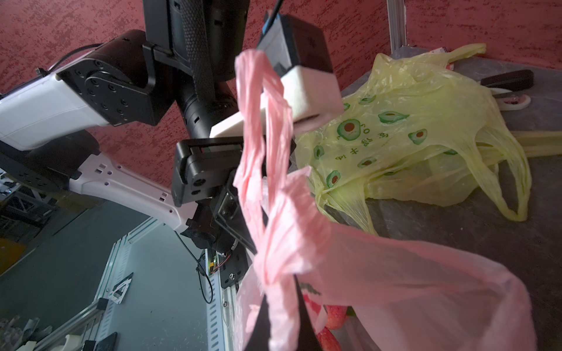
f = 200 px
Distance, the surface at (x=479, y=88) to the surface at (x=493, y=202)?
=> About 192 millimetres
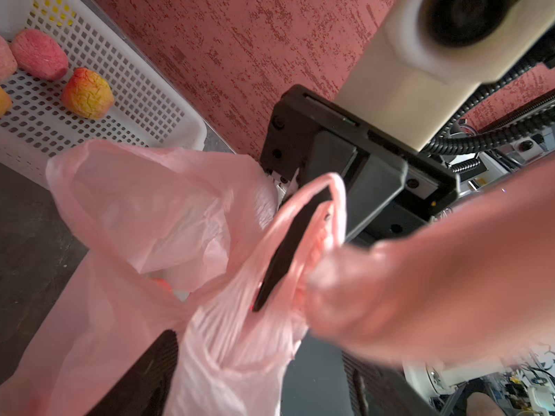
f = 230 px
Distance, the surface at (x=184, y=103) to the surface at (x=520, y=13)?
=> About 454 millimetres
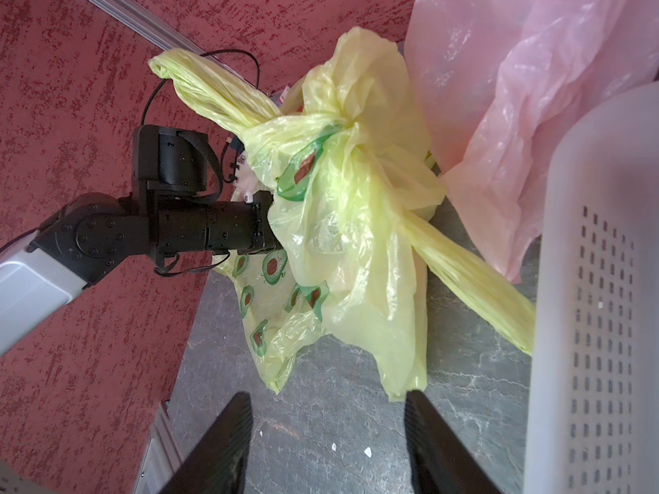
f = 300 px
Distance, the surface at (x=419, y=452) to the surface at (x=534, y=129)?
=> About 165 millimetres
